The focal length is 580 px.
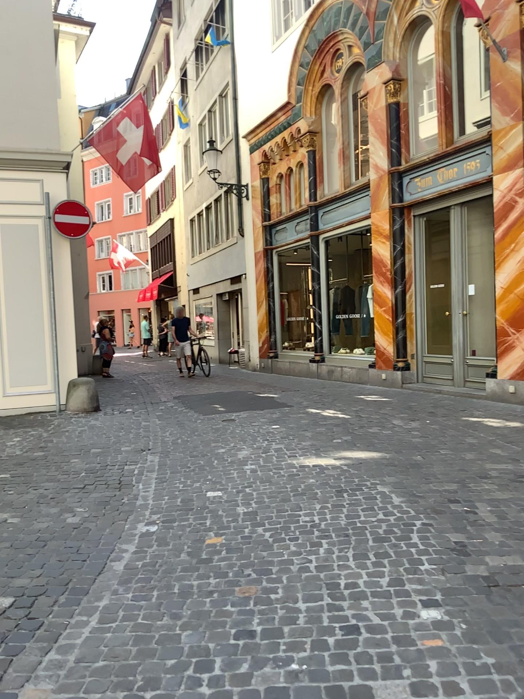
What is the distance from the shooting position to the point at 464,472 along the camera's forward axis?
448 centimetres

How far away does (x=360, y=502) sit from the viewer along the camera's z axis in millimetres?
3930

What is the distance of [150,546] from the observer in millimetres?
3402

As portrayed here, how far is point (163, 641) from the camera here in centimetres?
240

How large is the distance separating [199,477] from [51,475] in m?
1.29

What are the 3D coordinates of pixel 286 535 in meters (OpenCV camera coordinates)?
(0.14, 1.11, 3.44)

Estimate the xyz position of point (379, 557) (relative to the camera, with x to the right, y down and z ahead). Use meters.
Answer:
(0.61, 1.11, 3.06)

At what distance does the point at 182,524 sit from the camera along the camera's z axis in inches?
146

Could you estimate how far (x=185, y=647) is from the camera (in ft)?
7.68

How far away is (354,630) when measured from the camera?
2.38 meters

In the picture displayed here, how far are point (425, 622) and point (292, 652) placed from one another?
59cm

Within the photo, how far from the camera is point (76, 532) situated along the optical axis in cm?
365

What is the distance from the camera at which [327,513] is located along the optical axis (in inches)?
148

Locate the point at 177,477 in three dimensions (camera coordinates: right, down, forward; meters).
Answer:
(-0.70, 1.06, 4.73)

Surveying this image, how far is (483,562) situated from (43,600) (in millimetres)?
2193
